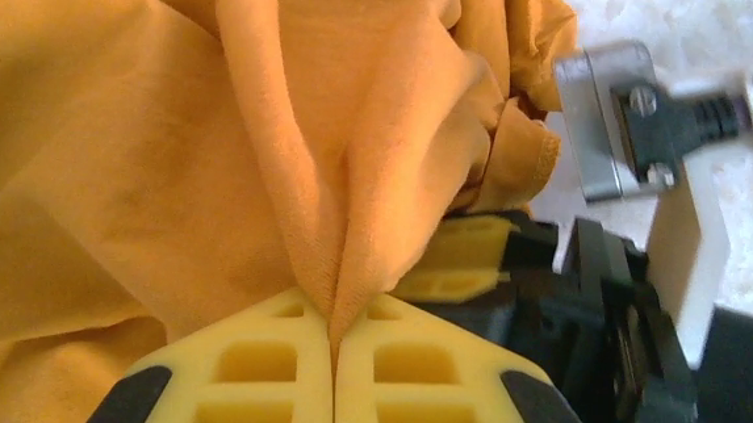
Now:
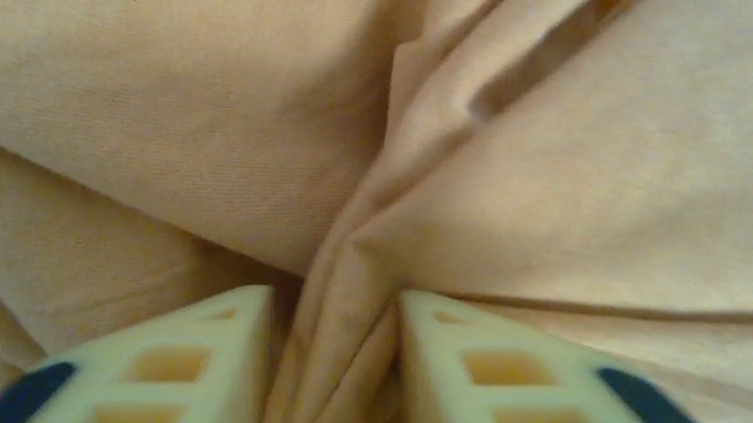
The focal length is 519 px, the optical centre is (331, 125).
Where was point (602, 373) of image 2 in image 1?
on the gripper
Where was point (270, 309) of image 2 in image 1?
on the gripper
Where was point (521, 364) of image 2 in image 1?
on the gripper
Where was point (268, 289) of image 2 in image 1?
on the gripper
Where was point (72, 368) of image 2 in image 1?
on the gripper
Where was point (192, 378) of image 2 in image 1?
on the gripper
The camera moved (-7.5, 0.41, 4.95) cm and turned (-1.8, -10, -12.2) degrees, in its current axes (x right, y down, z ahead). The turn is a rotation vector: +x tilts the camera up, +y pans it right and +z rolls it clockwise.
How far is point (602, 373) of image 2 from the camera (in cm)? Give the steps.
Match in image 1: it moves with the camera, so can't triangulate
Depth by eye ≈ 6.3 cm
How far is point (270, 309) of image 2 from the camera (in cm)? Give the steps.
Match in image 1: it moves with the camera, so can't triangulate
Depth by eye ≈ 9.2 cm
